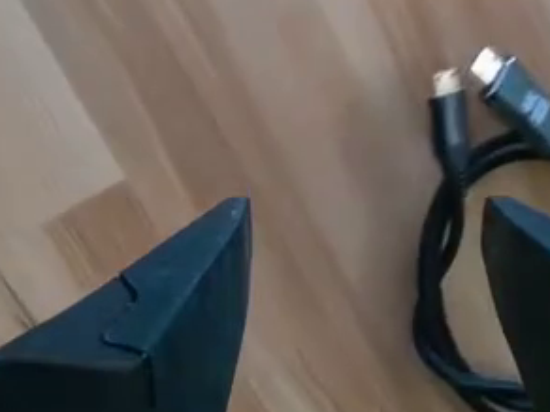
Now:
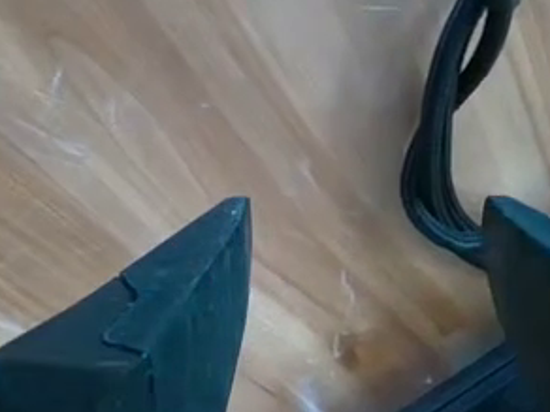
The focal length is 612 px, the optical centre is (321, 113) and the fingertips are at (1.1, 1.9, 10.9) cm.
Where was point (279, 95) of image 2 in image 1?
[333, 259]
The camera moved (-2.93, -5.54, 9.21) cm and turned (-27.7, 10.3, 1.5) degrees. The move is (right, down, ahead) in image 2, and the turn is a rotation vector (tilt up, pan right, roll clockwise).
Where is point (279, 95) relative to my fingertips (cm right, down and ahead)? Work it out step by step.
In image 1: (333, 259)
Lens distortion: small
With the camera's turn undone = (333, 259) rotated by (27.7, -10.3, -1.5) degrees = (220, -43)
Shift in y = -43 - 95 = -138 px
Pixels from centre = -43 - 113 = -156 px
Depth = (focal length · move down - pixels from centre · move ahead) / shift = (612 · (-5.54) - (-156) · 9.21) / (-138) = (-3390.48 - (-1436.76)) / (-138) = -1953.72 / (-138) = 14.2 cm
Right of the camera = (x - centre x) · depth / focal length = (279 - 321) · 14.2 / 612 = -1.0 cm
Down from the camera = (y - centre y) · depth / focal length = (95 - 113) · 14.2 / 612 = -0.4 cm
From the fingertips = (right, down, depth) - fingertips = (-1.0, -0.4, 14.2) - (1.1, 1.9, 10.9) = (-2.1, -2.3, 3.3) cm
Would the fingertips close on that exact spot? no
